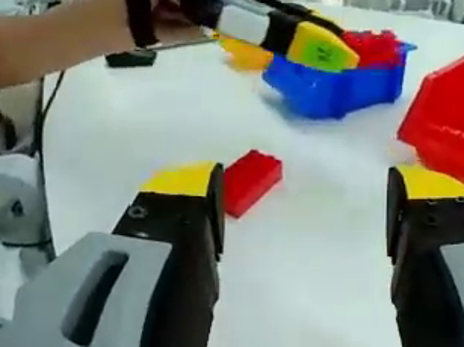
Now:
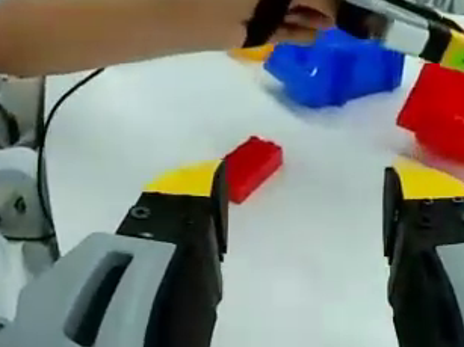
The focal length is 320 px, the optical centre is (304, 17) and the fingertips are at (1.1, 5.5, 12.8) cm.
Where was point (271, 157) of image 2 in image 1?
[270, 171]
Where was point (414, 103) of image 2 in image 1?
[415, 116]
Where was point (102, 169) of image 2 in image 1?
[99, 177]
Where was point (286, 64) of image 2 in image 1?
[285, 74]
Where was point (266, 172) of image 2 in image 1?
[266, 186]
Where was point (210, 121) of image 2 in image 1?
[209, 132]
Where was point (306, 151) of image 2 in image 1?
[305, 165]
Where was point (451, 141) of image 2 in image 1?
[451, 155]
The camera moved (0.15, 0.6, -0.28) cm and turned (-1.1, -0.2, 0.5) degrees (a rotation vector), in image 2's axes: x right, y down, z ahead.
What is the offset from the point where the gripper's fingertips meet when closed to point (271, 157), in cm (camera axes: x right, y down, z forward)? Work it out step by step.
In image 1: (270, 171)
Lens distortion: too large to triangulate
Depth ≈ 23.5 cm
Right of the camera ≈ -2.6 cm
Down from the camera ≈ 11.1 cm
From the fingertips = (right, down, depth) − fingertips = (-2.6, 11.1, 23.5) − (1.1, 5.5, 12.8) = (-3.7, 5.6, 10.7) cm
Is that point where the fingertips would close? no
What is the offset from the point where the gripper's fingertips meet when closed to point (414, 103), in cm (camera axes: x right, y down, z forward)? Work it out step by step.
In image 1: (415, 116)
Lens distortion: too large to triangulate
Depth ≈ 27.7 cm
Right of the camera ≈ 10.3 cm
Down from the camera ≈ 8.0 cm
From the fingertips = (right, down, depth) − fingertips = (10.3, 8.0, 27.7) − (1.1, 5.5, 12.8) = (9.2, 2.5, 14.9) cm
Is that point where the fingertips would close? no
